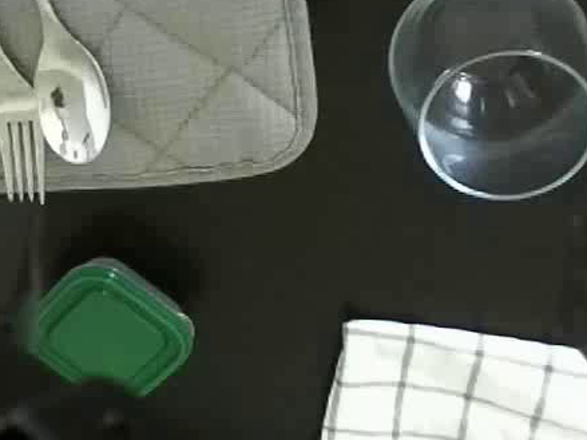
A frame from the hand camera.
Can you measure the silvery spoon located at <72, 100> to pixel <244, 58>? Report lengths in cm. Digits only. 7.4
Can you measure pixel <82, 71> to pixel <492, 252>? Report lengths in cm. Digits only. 28.5
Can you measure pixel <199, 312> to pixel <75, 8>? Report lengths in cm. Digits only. 27.8
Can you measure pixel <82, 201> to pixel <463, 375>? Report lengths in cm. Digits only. 24.9
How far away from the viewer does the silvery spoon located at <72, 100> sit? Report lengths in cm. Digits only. 39.8
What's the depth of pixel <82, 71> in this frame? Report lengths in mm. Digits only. 401
